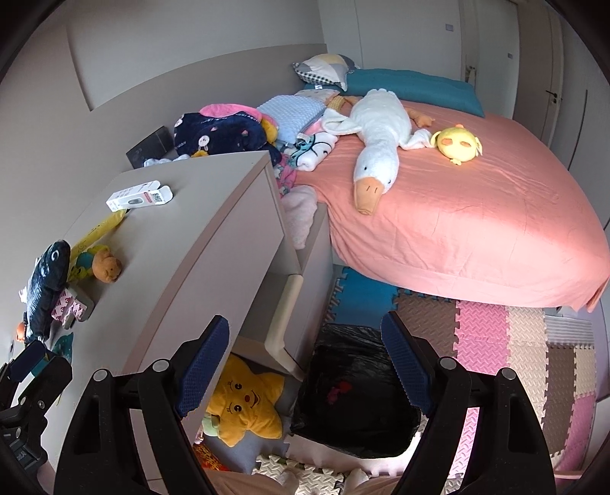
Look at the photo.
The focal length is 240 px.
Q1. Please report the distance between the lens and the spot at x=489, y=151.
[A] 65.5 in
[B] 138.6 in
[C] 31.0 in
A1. [C]

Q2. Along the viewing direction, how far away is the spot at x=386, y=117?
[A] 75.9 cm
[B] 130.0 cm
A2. [A]

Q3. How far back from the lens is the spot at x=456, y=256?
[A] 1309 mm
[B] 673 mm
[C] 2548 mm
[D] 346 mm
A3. [B]

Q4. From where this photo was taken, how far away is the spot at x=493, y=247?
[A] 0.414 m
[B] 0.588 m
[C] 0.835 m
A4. [B]

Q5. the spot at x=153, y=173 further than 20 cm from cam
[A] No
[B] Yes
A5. [B]

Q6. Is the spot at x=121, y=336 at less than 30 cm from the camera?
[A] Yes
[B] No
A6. [A]

